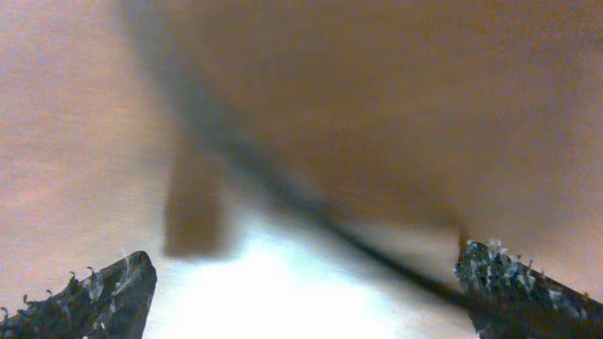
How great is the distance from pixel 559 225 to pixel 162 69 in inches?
5.00

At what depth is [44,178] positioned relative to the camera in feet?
0.34

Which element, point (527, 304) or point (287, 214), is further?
point (287, 214)

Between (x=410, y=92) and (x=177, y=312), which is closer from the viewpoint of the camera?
(x=410, y=92)

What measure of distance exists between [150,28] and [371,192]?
8.2cm

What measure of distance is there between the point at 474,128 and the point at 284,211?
6.1 centimetres

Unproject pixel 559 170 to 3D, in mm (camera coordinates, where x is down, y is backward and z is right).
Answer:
(1, -86, 74)

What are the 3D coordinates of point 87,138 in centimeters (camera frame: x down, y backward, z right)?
(-0.9, -9.9, -6.9)

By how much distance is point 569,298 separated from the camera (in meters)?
0.06

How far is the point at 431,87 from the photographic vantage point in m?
0.09

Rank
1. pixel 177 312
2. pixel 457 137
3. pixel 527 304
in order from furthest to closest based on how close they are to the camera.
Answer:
1. pixel 177 312
2. pixel 457 137
3. pixel 527 304

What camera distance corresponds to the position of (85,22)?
0.09 m

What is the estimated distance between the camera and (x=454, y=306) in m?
0.10

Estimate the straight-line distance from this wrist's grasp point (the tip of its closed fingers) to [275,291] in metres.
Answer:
0.01

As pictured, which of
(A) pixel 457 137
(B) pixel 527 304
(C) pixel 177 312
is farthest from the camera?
(C) pixel 177 312

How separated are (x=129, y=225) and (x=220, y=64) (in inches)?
2.47

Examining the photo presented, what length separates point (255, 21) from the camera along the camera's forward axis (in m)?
0.09

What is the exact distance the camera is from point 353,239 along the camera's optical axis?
9.7 cm

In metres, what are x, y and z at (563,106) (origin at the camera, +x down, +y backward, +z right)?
(-0.017, -0.083, 0.072)

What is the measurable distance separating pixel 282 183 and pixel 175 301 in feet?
0.20

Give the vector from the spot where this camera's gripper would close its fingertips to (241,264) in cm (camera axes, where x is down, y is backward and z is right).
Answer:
(-0.2, -0.8, -1.9)

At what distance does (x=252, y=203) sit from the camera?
0.10m

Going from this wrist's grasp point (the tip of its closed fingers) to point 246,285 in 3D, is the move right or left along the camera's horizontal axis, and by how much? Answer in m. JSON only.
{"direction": "left", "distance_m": 0.018}

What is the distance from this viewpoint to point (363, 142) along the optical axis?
9.0 cm

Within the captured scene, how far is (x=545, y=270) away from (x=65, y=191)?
0.16 metres

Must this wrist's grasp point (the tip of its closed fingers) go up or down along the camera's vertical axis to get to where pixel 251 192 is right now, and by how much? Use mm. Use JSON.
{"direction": "up", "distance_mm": 27}
